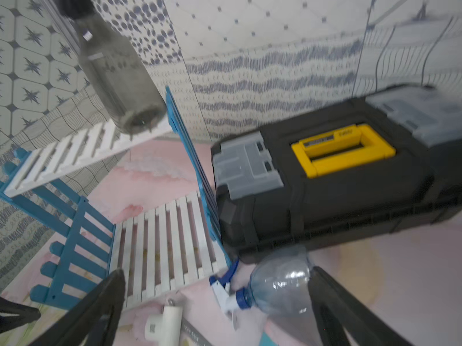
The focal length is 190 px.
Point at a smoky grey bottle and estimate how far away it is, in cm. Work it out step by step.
Position in the image: (119, 81)
Opposite edges: (85, 74), (132, 46)
Span in the image = sqrt((132 - 85)^2 + (74 - 46)^2) = 55 px
Physical span: about 6.9 cm
Depth = focal length * physical span / span in the image = 190 * 6.9 / 55 = 23.8 cm
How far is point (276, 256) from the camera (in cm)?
31.5
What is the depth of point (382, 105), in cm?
32.4
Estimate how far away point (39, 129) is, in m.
0.603
